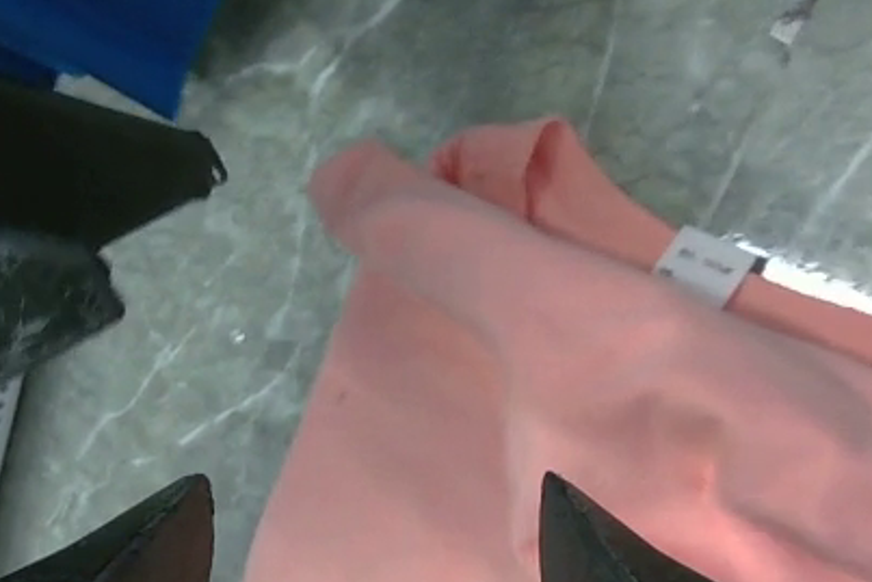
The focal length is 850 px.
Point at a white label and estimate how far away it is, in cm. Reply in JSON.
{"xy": [699, 262], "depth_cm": 24.7}
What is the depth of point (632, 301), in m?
0.231
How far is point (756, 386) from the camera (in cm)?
21.1
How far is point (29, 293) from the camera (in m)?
0.132
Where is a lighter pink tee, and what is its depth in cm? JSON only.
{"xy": [868, 474], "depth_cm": 19.2}
